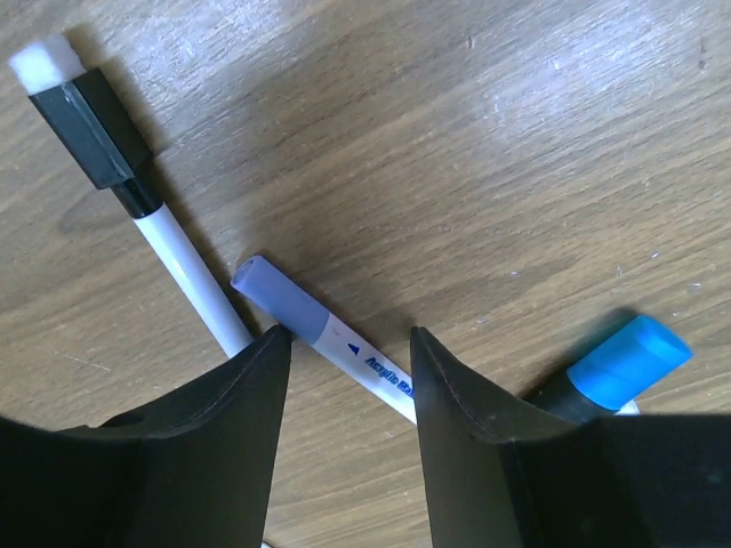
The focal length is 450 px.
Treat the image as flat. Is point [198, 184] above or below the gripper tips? above
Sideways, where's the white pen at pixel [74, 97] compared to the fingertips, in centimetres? 5.6 centimetres left
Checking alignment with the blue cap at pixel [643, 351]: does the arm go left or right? right
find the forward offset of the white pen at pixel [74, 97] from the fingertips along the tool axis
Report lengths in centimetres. about 0.8 centimetres
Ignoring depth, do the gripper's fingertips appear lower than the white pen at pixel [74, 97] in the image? yes
